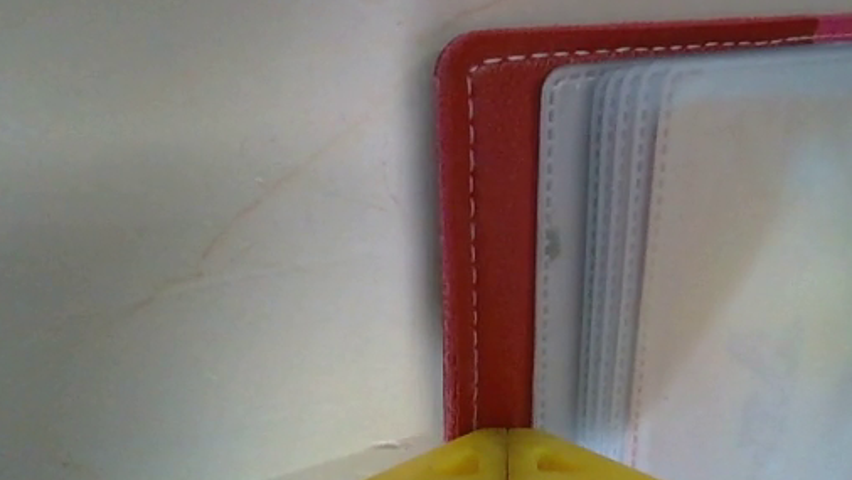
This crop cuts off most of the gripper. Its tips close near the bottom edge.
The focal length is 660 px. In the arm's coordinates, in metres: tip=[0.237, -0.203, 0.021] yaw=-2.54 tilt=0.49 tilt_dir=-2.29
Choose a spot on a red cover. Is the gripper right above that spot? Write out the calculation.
Red cover: at (490, 71)
Where the gripper would land: (486, 436)
Offset right in the picture ≈ -0.001 m
Offset up in the picture ≈ 0.054 m
Picture right, in the arm's axes = (cos(yaw), sin(yaw)) = (cos(-2.54), sin(-2.54)) = (-0.824, -0.566)
Picture up, in the arm's axes = (-sin(yaw), cos(yaw)) = (0.566, -0.824)
Move = offset right × picture right + offset up × picture up = -0.001 × (-0.824, -0.566) + 0.054 × (0.566, -0.824) = (0.031, -0.044) m
Goal = tip + move = (0.237, -0.203) + (0.031, -0.044) = (0.268, -0.247) m
Length of the move = √(0.031² + (-0.044)²) = 0.054 m
Lined up (within 0.02 m)? 0.054 ≥ 0.02, so no
